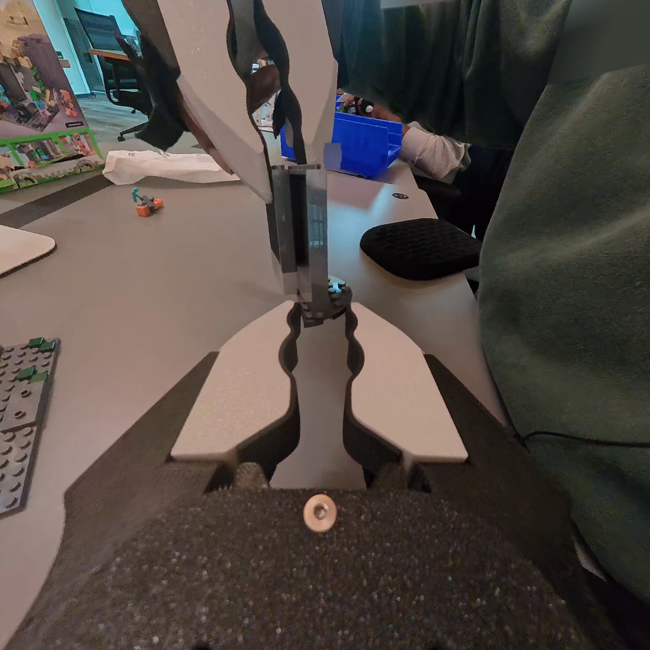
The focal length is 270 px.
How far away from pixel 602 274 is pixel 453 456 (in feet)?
0.60

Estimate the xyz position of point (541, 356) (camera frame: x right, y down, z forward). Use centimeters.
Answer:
(15.3, 2.3, 19.3)

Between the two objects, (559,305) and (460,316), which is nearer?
(559,305)

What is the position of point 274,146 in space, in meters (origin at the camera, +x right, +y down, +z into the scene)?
(-0.151, -0.532, 0.811)

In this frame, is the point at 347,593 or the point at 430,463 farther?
the point at 430,463

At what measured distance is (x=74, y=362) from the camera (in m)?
0.21

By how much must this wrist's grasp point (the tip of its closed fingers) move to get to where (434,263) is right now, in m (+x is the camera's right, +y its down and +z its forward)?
(0.140, -0.068, 0.200)

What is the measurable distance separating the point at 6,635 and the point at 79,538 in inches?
5.59

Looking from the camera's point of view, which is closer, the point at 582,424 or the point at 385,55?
the point at 582,424

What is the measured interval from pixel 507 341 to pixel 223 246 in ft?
1.09

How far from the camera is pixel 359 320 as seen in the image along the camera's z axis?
0.366 ft

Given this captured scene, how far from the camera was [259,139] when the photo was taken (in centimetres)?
11.8

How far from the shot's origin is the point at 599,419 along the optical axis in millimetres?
151

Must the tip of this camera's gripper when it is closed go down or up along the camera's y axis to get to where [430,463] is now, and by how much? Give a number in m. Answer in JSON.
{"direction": "down", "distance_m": 0.041}

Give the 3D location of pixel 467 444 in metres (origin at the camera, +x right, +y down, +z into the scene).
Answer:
(0.034, 0.029, 0.066)

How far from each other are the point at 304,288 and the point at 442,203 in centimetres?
92.3

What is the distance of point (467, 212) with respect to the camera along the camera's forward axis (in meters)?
1.01

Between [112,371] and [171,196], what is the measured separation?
1.178 ft

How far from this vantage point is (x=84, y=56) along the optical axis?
4.18 m

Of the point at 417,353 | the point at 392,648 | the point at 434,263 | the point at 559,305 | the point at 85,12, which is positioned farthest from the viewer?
the point at 85,12

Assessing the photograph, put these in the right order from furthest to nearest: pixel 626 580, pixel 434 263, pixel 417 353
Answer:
pixel 434 263
pixel 626 580
pixel 417 353

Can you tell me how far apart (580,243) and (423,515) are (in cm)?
22.6

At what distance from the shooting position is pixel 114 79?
2567 millimetres

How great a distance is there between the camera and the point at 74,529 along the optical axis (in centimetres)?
4.9

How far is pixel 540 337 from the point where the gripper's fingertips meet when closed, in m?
0.17

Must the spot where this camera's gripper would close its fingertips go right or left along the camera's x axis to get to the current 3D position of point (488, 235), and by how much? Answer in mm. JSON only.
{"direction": "right", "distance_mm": 166}

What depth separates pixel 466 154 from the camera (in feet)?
3.00
